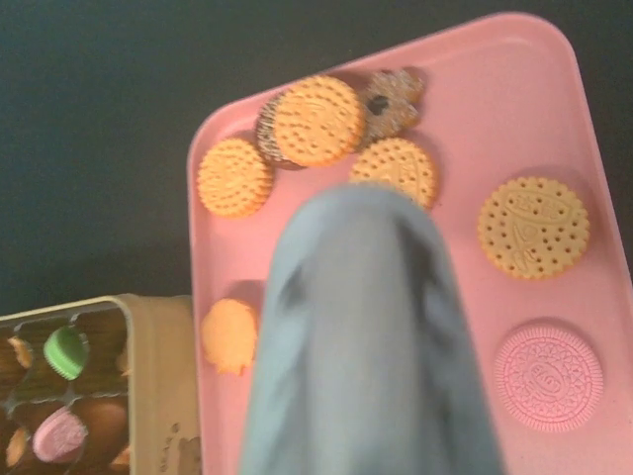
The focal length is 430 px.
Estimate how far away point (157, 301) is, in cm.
22.8
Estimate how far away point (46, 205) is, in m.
0.32
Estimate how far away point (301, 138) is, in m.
0.22
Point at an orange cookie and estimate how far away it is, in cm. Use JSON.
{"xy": [533, 228], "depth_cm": 18.8}
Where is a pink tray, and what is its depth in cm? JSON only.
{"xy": [498, 66], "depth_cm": 21.3}
